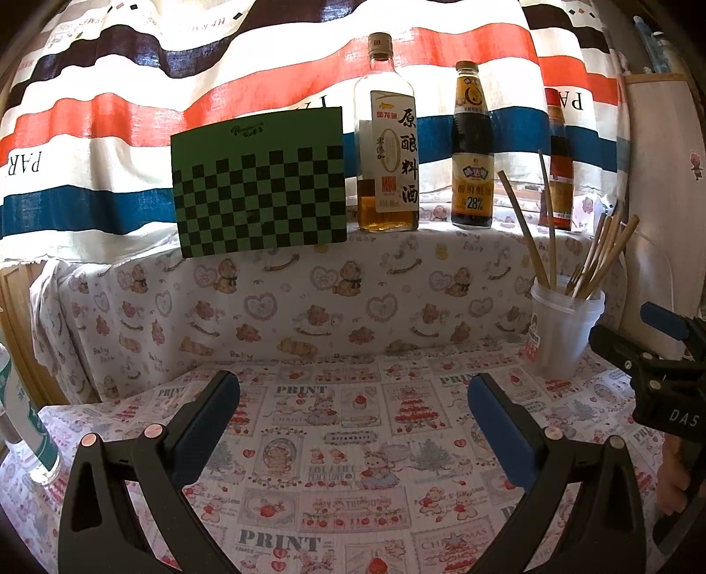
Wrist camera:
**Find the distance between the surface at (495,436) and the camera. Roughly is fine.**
8 centimeters

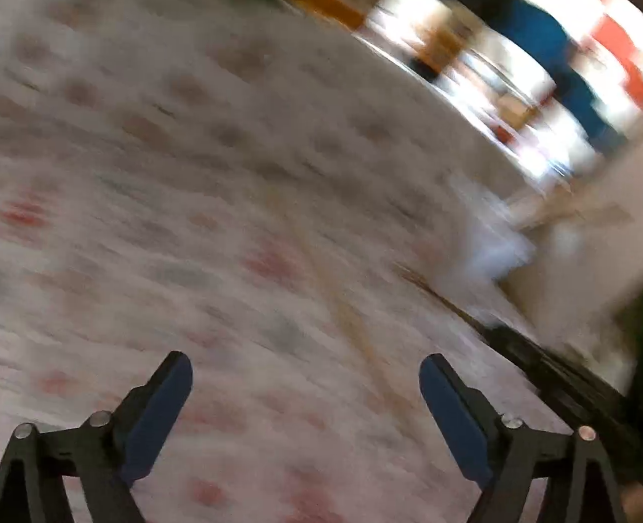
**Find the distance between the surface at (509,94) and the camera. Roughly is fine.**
34 centimeters

